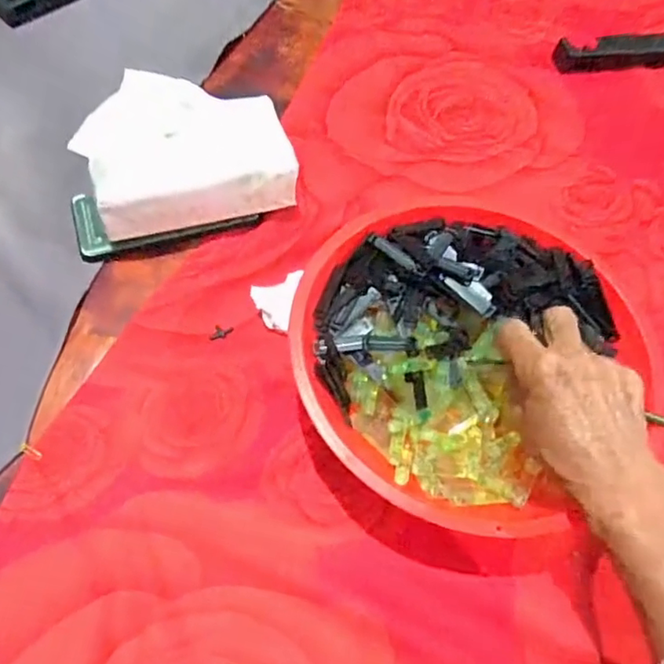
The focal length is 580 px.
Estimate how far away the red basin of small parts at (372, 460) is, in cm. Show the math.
Edge pixels: (290, 362), (650, 362)
Real size ≈ 26.3 cm
Size in pixels = 650 - 290 = 360 px
Distance = focal length × real size / size in pixels = 580 × 26.3 / 360 = 42.4 cm
